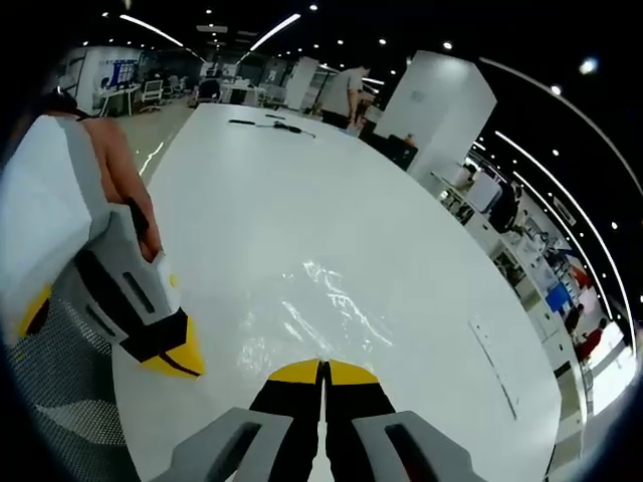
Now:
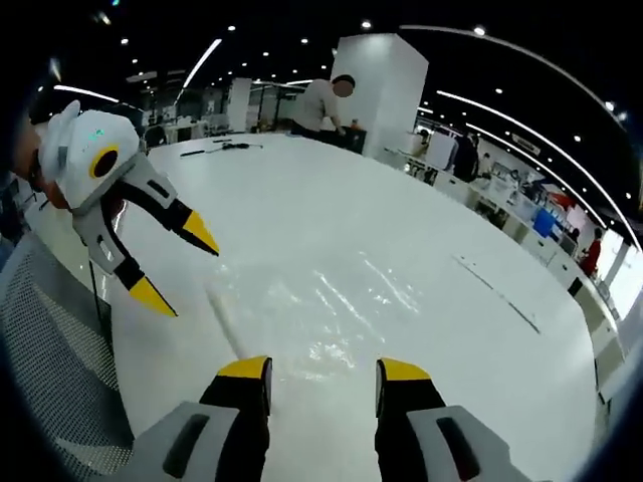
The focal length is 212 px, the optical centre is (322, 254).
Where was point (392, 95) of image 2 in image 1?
[453, 122]
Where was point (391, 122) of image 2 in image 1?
[444, 147]
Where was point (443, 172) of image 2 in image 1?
[479, 214]
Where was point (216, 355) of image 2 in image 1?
[220, 387]
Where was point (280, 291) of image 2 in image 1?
[300, 330]
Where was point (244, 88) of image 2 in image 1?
[309, 69]
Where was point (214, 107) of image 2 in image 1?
[275, 78]
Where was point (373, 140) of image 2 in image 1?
[422, 160]
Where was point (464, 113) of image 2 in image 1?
[515, 161]
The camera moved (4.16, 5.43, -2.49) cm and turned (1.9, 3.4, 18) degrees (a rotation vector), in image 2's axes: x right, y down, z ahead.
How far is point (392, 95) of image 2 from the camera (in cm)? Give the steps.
Same point in image 1: (453, 122)
Lens distortion: too large to triangulate
Estimated depth ≈ 186.0 cm
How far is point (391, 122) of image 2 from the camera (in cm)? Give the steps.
Same point in image 1: (444, 147)
Lens distortion: too large to triangulate
Estimated depth ≈ 207.9 cm
